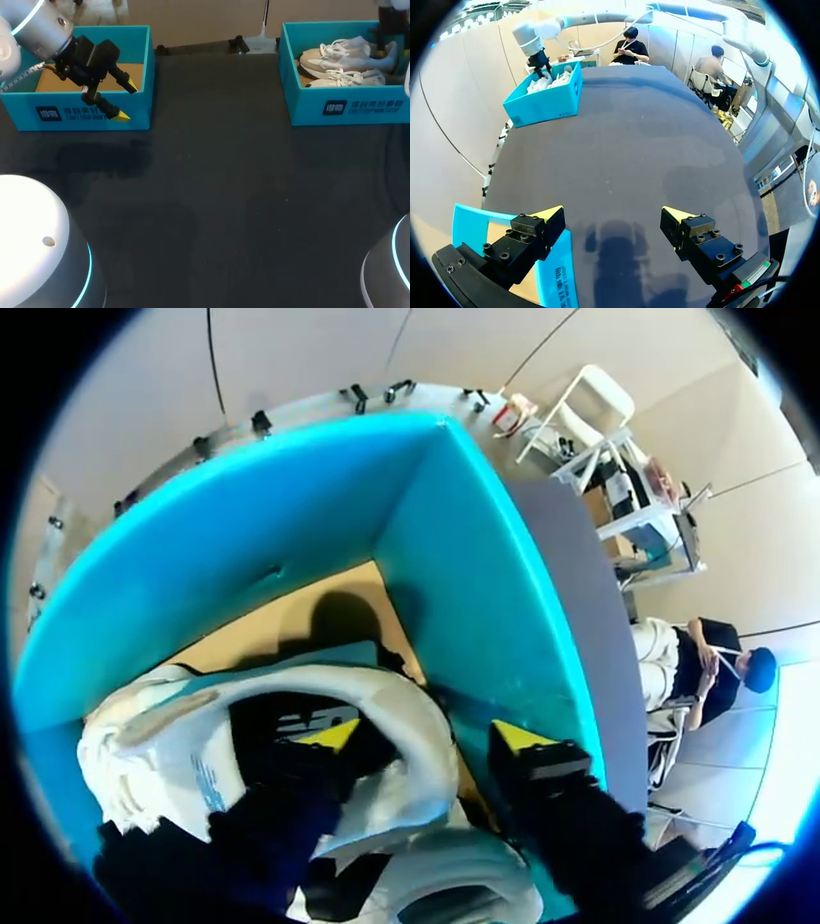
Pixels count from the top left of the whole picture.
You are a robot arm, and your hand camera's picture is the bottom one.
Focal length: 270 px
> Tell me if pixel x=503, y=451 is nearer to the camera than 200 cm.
Yes
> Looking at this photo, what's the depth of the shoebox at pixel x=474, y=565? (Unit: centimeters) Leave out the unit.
9.4
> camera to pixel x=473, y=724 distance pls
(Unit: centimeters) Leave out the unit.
15.9
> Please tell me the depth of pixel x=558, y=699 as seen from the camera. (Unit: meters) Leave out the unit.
0.083
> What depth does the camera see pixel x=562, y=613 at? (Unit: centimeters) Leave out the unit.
7.7
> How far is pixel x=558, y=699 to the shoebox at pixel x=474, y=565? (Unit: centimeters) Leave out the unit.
5.6
